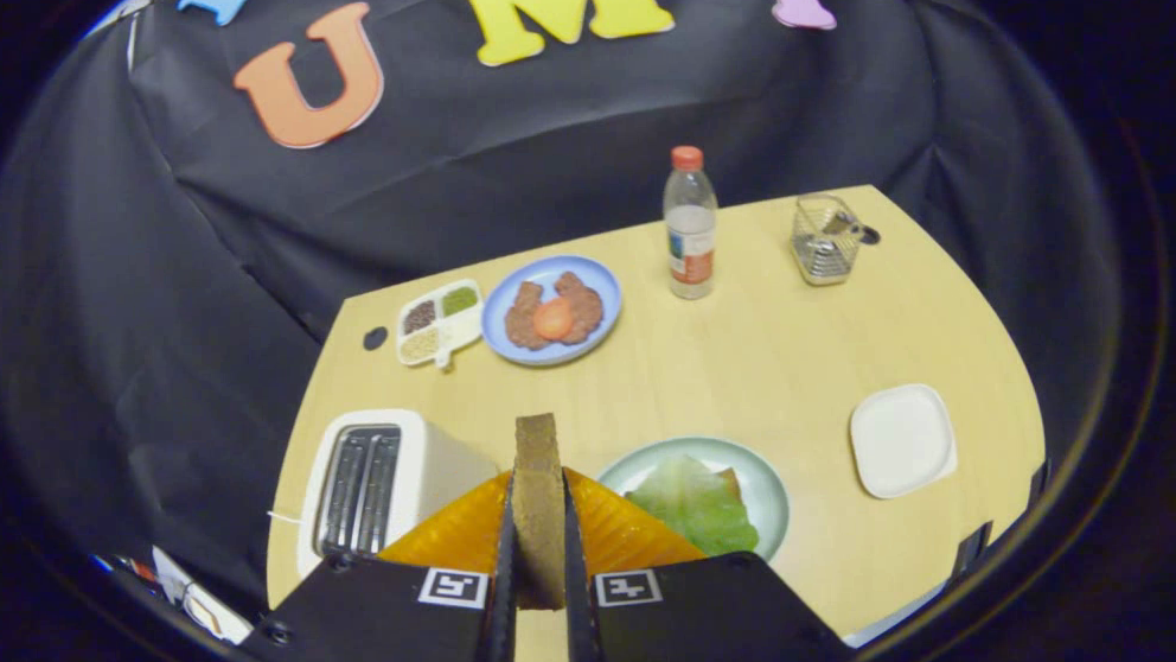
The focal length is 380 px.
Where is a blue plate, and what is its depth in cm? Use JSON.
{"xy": [541, 272], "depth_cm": 61.3}
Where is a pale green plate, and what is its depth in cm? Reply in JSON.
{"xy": [762, 491], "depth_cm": 27.6}
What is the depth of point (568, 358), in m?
0.474
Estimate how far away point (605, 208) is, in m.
0.757
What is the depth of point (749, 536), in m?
0.233
